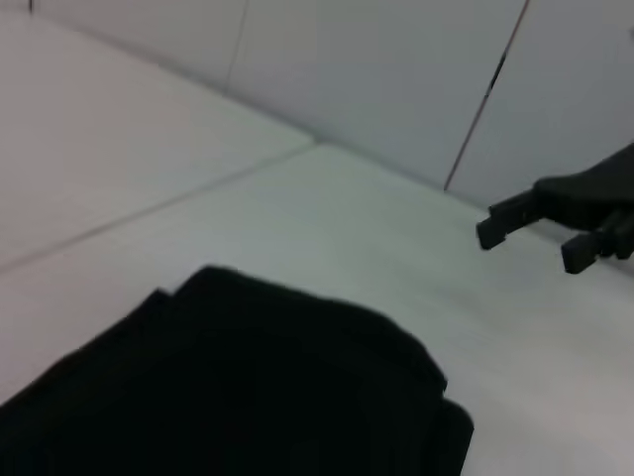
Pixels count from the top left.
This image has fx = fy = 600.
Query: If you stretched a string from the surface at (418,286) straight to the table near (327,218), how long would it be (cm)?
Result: 13.7 cm
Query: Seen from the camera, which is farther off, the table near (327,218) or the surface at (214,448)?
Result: the table near (327,218)
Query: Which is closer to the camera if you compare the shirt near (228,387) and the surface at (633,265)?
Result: the shirt near (228,387)
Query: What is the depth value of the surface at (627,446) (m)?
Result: 0.476 m
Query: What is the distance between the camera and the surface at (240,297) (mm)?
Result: 472 mm
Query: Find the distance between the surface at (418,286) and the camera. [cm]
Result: 60.8 cm
